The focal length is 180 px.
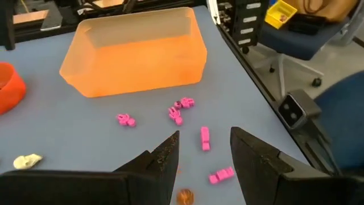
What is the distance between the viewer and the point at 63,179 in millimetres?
35

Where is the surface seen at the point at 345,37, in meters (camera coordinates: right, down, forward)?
(0.937, -0.385, 1.056)

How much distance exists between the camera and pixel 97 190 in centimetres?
3.6

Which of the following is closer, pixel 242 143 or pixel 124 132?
pixel 242 143

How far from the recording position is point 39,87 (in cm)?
38.1

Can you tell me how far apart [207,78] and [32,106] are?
0.34m

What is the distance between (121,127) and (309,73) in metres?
1.57

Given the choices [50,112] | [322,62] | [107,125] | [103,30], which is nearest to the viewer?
[107,125]

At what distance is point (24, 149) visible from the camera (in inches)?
11.71

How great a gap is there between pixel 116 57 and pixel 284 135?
0.37 m

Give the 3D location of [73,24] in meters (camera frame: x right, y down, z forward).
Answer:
(-0.301, -0.218, 0.496)

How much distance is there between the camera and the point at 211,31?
46.7 centimetres

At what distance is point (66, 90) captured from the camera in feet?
1.22

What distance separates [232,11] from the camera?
0.59 m

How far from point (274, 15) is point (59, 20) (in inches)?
41.02

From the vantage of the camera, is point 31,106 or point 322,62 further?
point 322,62

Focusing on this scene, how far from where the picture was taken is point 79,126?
1.042ft

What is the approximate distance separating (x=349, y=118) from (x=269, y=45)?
78.2 centimetres

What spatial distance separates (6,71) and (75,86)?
176 millimetres

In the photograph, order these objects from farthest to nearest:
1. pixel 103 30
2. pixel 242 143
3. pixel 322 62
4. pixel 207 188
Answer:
pixel 322 62
pixel 103 30
pixel 207 188
pixel 242 143

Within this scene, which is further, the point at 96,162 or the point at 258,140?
the point at 96,162

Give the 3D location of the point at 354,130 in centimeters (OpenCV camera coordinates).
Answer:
(34.2, 5.3, 36.5)

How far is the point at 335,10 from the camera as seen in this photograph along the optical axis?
93.2 cm
